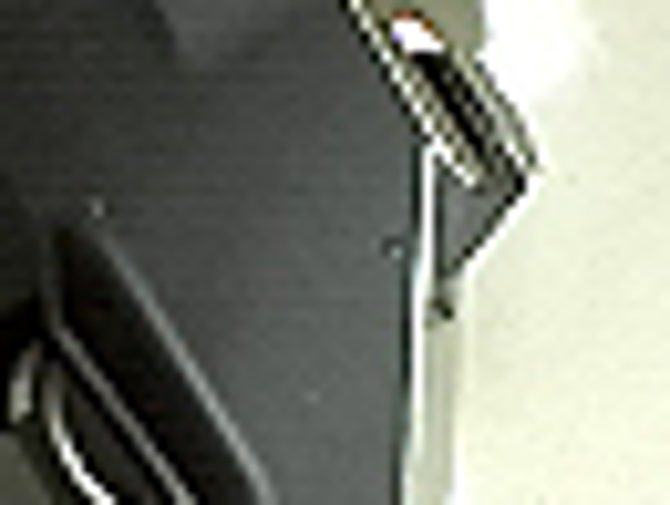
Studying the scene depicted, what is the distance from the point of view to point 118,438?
0.532 m

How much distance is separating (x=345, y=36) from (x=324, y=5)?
0.060 ft

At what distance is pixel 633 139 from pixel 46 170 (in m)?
0.467

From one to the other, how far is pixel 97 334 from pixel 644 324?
49.1 centimetres

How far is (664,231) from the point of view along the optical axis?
80.7 cm

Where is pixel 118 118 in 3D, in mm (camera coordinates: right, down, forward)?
(-120, -75, 507)

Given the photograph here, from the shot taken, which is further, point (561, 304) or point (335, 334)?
point (561, 304)

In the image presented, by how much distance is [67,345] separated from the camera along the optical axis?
519 millimetres

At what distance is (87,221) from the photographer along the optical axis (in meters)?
0.530

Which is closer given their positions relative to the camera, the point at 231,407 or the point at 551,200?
the point at 231,407

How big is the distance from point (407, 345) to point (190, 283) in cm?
12.3

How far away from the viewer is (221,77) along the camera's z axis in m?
0.489

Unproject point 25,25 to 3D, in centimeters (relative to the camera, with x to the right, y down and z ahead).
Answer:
(-17.2, -12.8, 49.9)

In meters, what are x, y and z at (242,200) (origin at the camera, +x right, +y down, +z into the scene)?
(-0.051, -0.028, 0.509)

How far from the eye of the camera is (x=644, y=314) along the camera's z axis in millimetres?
835

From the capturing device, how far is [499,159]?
1.801 feet

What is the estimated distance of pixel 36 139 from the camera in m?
0.520

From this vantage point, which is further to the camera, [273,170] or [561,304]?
[561,304]

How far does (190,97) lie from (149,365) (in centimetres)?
16.0

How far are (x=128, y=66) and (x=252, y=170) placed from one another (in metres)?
0.088

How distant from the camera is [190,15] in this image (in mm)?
480
